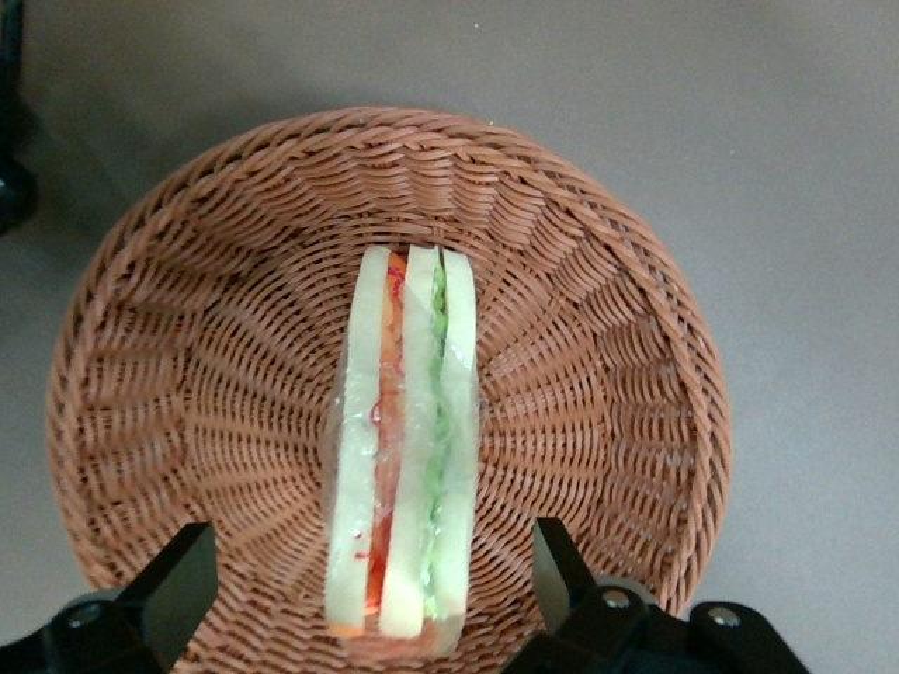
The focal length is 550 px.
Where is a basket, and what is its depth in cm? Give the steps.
Pixel: (169, 322)
Edges: (49, 390), (725, 390)
Span in the image = 725 − 49 = 676 px
Real span ≈ 28.3 cm
Distance = focal length × real span / span in the image = 550 × 28.3 / 676 = 23.0 cm
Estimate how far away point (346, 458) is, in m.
0.188
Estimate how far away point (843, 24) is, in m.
0.247
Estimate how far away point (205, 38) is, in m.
0.258
